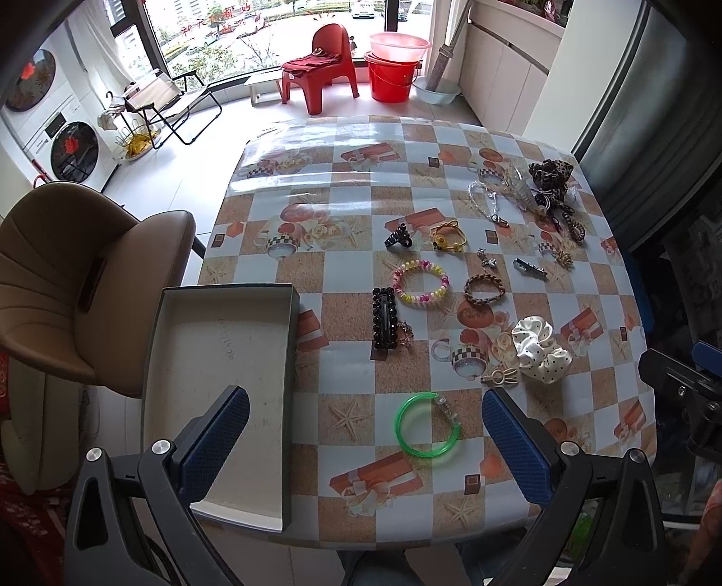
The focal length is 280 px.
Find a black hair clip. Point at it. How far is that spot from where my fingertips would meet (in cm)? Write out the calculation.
Where the fingertips would meet: pixel (363, 380), depth ≈ 13.1 cm
Black hair clip: pixel (384, 299), depth ≈ 34.5 cm
Forward = object depth - fingertip depth = 34.5 - 13.1 = 21.4 cm
Right of the fingertips ≈ 2.6 cm
Down from the fingertips ≈ -4.4 cm
Straight-line distance = √(forward² + right² + down²) = √(21.4² + 2.6² + (-4.4)²) = 22.0 cm
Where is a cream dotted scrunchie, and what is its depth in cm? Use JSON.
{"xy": [545, 361], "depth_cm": 28.2}
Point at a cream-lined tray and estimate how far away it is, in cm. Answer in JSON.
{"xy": [216, 336], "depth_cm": 32.4}
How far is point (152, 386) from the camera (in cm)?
28.2
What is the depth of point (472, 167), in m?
0.435
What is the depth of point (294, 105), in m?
1.433
